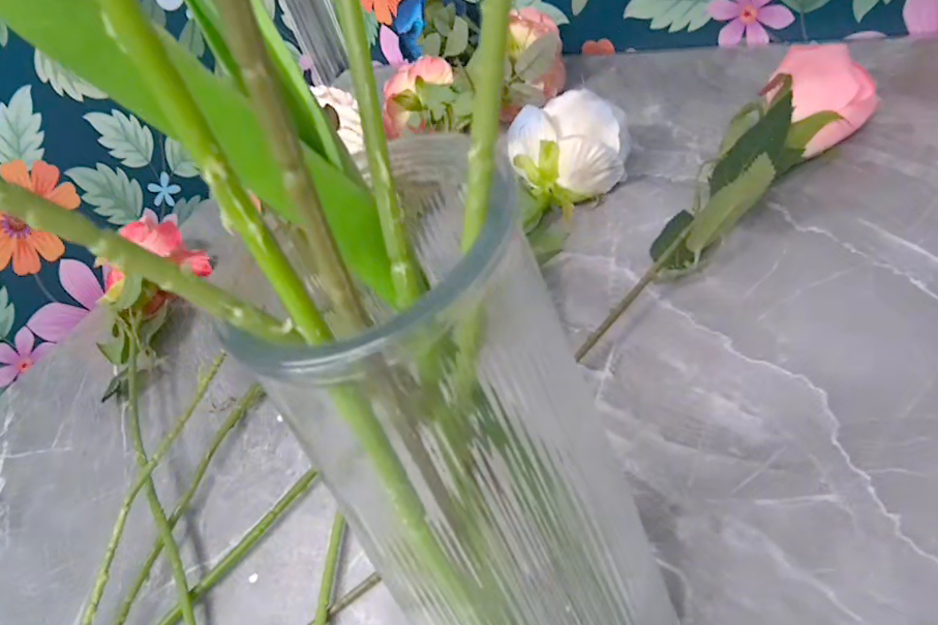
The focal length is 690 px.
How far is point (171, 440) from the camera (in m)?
0.460
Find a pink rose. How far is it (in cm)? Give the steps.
Location: (821, 89)
Opposite edges: (791, 47), (852, 134)
Span in pixels = √((852 − 791)² + (134 − 47)²) = 106 px
Actual span ≈ 5.7 cm
Depth = focal length × actual span / span in pixels = 690 × 5.7 / 106 = 37.1 cm
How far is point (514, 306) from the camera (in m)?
0.140
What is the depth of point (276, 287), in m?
0.135
